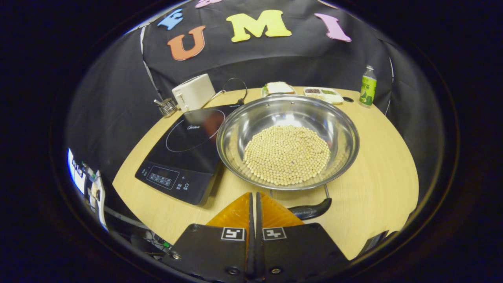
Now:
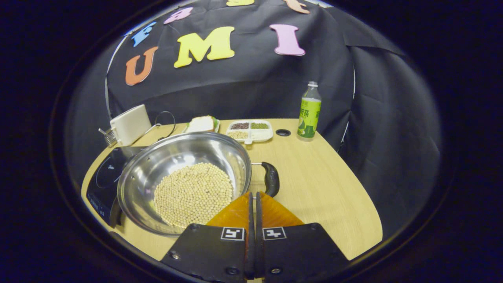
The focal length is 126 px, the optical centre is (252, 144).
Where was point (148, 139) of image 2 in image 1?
[220, 102]
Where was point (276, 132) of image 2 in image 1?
[343, 98]
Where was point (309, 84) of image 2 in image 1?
[367, 67]
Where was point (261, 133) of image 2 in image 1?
[333, 97]
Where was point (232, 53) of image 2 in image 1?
[289, 33]
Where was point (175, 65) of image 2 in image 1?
[233, 40]
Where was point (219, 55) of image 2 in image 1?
[277, 33]
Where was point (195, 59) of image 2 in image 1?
[253, 35]
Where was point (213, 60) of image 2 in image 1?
[272, 37]
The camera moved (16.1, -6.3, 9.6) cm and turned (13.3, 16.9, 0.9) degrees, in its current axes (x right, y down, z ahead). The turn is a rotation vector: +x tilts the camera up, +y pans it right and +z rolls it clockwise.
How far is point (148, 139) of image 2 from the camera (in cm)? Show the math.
Match in image 1: (220, 102)
Lens distortion: too large to triangulate
Depth by eye ≈ 44.3 cm
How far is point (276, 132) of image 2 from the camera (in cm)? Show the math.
Match in image 1: (343, 98)
Lens distortion: too large to triangulate
Depth by eye ≈ 45.0 cm
